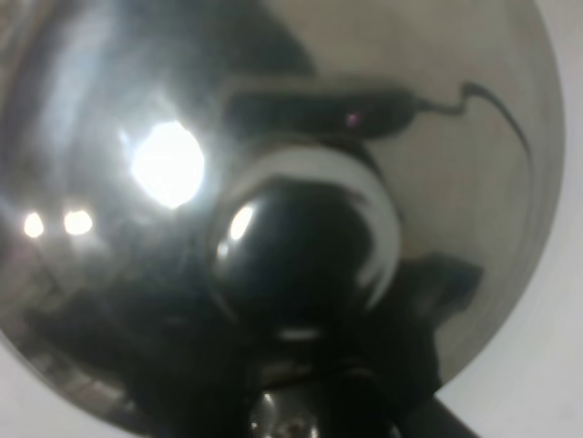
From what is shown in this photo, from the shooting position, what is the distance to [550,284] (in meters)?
0.372

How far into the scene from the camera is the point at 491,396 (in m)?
0.370

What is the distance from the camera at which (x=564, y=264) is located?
1.226 ft

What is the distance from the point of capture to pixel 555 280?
373 mm

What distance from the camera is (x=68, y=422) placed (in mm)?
282

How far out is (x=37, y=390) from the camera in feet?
0.892

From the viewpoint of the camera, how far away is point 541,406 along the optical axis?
39.1 centimetres

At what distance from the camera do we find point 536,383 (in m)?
0.385
